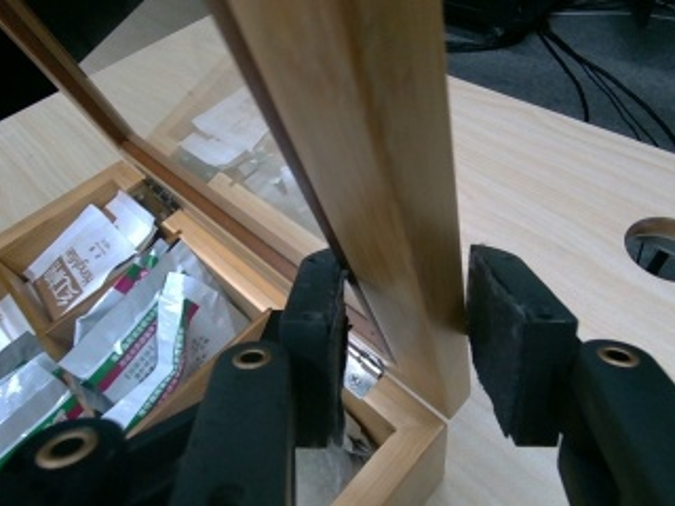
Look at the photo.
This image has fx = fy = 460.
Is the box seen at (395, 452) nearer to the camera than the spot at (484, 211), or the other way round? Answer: For the spot at (484, 211) versus the box seen at (395, 452), closer to the camera is the box seen at (395, 452).
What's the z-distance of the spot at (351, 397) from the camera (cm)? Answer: Relative to the camera, the spot at (351, 397) sits at a depth of 17 centimetres.
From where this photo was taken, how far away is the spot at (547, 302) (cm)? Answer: From the viewpoint of this photo, the spot at (547, 302) is 7 centimetres away.
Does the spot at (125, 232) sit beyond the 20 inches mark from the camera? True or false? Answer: False.
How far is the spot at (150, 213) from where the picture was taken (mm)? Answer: The distance between the lens and the spot at (150, 213) is 241 millimetres.
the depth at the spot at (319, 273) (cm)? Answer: Measured from the camera, the spot at (319, 273) is 9 centimetres away.
